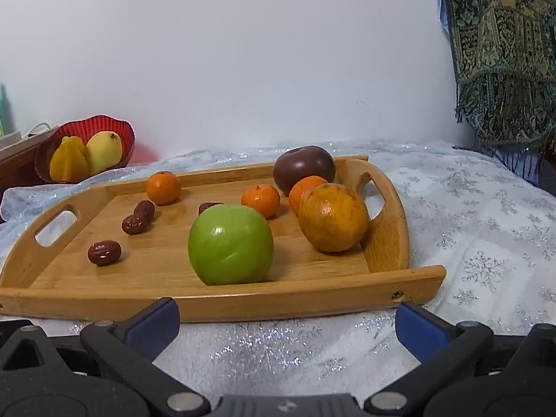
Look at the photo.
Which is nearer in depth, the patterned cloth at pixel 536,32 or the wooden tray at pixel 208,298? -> wooden tray
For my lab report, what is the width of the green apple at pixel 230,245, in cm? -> 5.7
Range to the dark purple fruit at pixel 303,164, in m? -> 0.351
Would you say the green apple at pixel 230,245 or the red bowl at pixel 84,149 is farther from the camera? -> red bowl
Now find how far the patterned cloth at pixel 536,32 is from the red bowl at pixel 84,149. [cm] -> 94.0
